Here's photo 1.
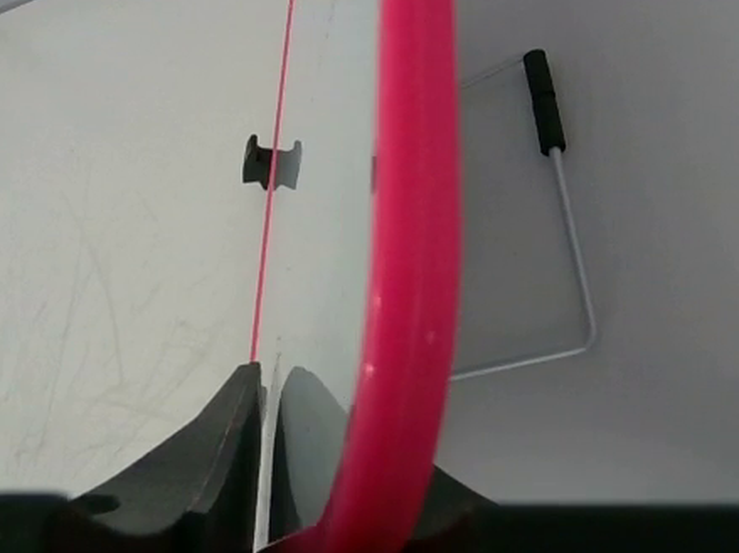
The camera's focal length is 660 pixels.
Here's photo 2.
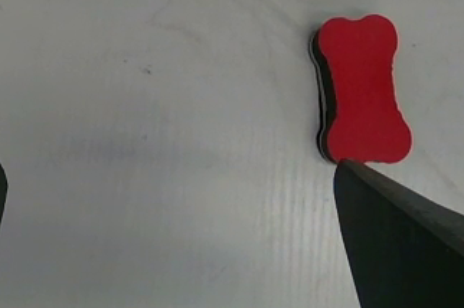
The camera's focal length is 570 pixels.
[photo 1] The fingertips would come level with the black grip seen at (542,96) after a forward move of 180 mm.
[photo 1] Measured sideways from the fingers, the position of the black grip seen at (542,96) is 115 mm to the right.
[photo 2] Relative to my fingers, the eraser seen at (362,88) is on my right.
